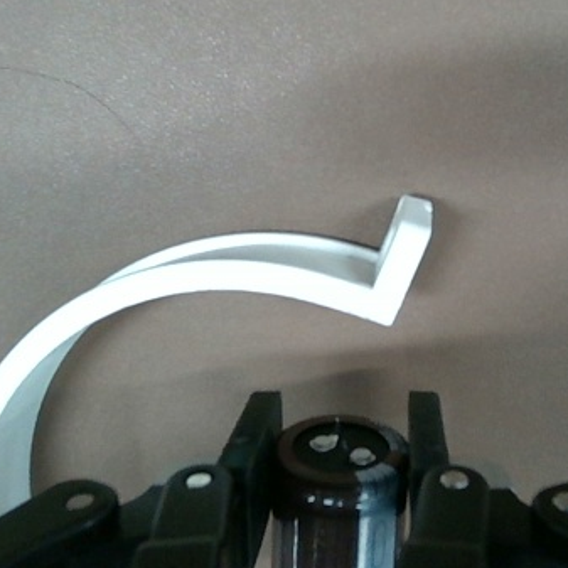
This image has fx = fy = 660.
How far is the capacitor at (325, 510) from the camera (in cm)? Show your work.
Real size ≈ 2.4 cm
Opposite edges: (275, 508), (400, 514)
Size in the image = √((400 - 275)² + (514 - 508)²) = 125 px
Distance = focal length · real size / size in the image = 660 · 2.4 / 125 = 12.7 cm
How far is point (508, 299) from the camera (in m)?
0.174
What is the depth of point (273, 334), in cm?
17.9
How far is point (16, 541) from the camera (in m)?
0.099
